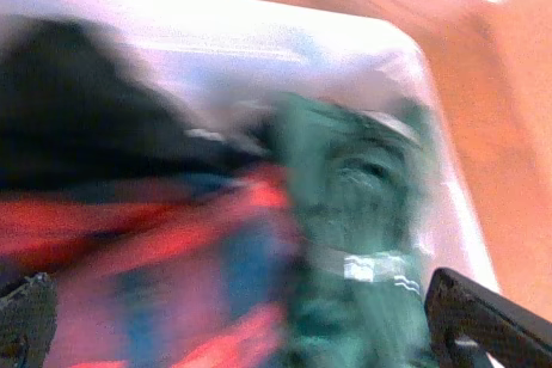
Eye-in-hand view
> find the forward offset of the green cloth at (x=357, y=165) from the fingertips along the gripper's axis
0.135 metres
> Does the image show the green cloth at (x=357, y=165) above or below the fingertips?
above
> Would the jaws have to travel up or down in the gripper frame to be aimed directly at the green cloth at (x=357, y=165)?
down
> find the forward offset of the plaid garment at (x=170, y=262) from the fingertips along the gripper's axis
0.069 metres
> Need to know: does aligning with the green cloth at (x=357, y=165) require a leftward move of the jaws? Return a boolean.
false
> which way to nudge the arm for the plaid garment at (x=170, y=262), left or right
left
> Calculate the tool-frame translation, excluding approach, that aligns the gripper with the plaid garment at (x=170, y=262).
left: 0.028 metres / down: 0.053 metres
